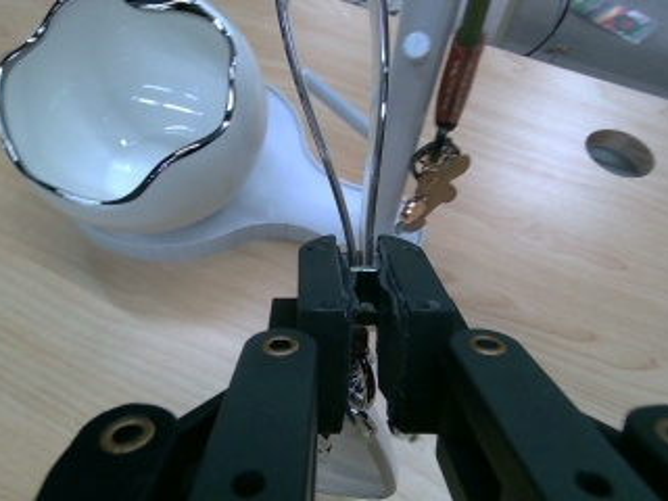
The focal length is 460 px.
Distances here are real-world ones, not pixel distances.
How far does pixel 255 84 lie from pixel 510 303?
18.7 centimetres

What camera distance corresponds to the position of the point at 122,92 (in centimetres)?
26.8

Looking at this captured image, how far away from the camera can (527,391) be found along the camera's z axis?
0.063 meters

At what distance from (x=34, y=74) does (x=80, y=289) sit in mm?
118

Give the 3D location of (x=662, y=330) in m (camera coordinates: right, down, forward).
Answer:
(0.188, 0.046, 0.264)

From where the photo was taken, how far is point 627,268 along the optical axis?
286mm

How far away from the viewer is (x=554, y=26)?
1545 mm

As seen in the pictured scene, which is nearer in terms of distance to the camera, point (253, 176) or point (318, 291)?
point (318, 291)

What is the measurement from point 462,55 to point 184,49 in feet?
0.523

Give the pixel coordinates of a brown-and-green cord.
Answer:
[458, 88]

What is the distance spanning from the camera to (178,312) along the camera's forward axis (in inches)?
9.85

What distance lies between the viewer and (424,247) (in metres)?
0.284

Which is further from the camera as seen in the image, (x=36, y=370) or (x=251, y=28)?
(x=251, y=28)

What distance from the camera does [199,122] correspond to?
0.269 metres

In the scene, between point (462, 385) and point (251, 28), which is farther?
point (251, 28)

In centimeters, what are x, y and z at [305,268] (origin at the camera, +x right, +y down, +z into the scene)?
(-0.6, 0.4, 9.4)

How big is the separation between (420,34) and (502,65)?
269mm

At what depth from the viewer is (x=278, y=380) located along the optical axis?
6.4cm
